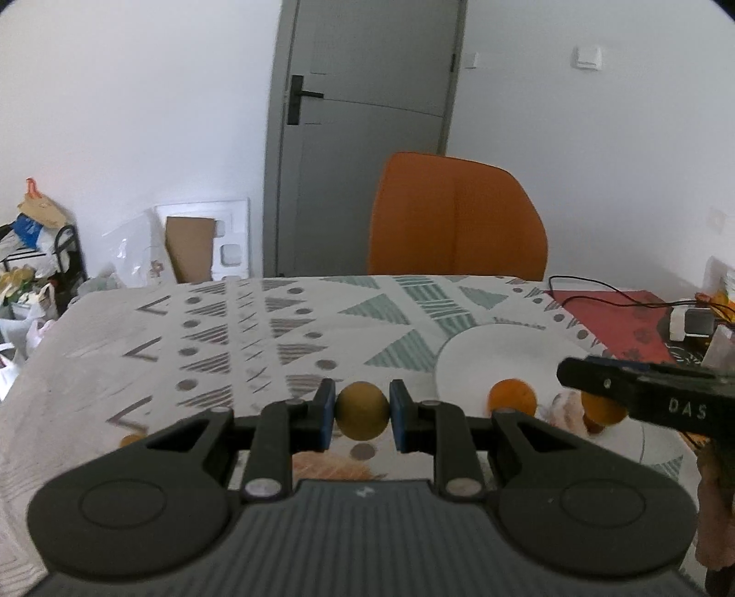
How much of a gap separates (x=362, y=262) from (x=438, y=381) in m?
1.590

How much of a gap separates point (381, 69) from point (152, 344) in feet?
5.145

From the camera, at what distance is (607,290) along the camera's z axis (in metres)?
0.604

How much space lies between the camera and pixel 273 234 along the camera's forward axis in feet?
5.270

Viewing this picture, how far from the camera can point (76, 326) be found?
0.973 feet

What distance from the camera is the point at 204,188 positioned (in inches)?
54.83

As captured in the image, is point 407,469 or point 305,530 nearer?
point 305,530

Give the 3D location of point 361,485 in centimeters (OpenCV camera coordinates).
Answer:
(-0.1, 3.5, 6.0)

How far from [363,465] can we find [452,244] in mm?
645

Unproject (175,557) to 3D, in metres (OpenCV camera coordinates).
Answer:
(-0.030, 0.039, 0.037)

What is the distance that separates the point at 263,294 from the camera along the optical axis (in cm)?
40.4

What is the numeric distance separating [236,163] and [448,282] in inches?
50.94

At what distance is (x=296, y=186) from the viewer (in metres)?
1.516

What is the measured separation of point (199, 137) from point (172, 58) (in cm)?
42.9

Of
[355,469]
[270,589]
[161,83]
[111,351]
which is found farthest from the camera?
[161,83]

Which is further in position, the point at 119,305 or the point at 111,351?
the point at 119,305

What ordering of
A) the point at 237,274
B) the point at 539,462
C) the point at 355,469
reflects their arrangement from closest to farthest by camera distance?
the point at 539,462
the point at 355,469
the point at 237,274

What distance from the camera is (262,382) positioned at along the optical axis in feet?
0.905

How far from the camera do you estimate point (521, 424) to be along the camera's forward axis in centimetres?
8.7

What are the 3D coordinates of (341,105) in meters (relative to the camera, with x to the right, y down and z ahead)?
(-0.110, -0.925, 1.372)

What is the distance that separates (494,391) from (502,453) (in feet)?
0.644

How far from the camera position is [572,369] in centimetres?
17.4

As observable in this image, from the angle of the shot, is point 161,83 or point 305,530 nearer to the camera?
point 305,530
